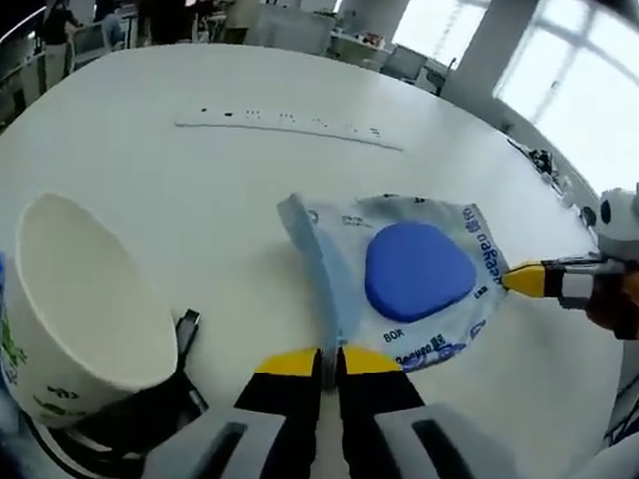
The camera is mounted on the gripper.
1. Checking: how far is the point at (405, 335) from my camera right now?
Around 0.135 m.
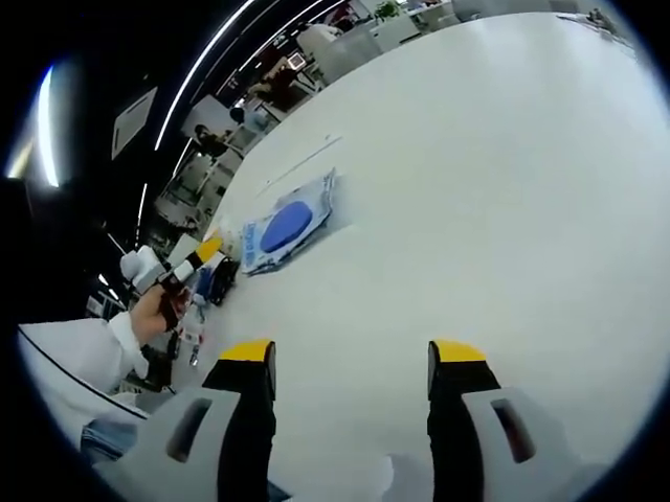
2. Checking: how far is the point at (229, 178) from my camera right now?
Around 3.807 m.
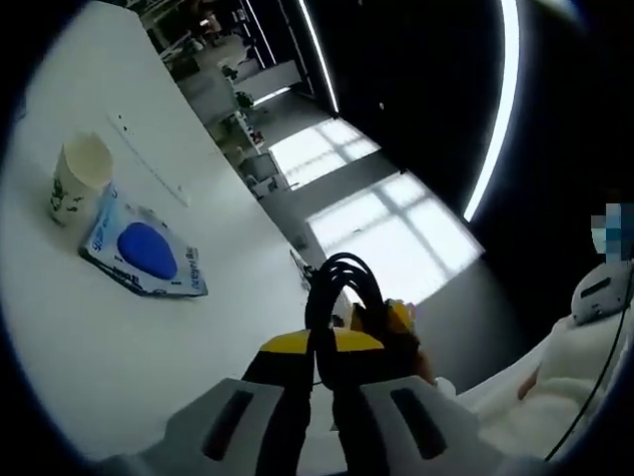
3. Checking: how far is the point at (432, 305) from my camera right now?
Around 2.010 m.
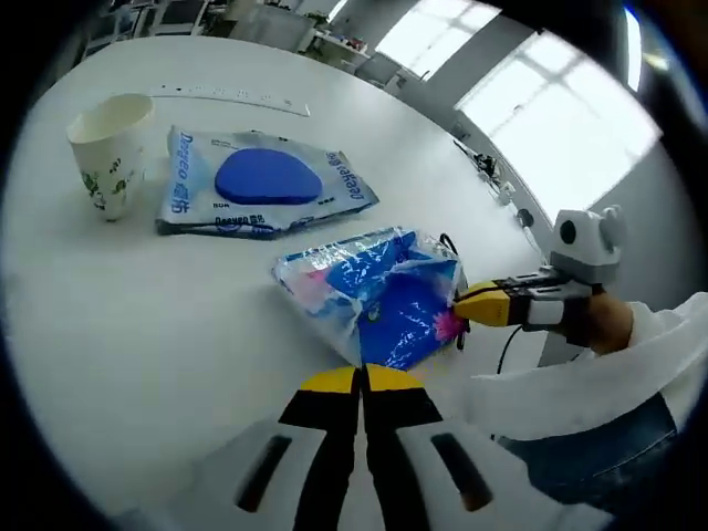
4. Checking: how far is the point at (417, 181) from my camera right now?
Around 0.420 m.
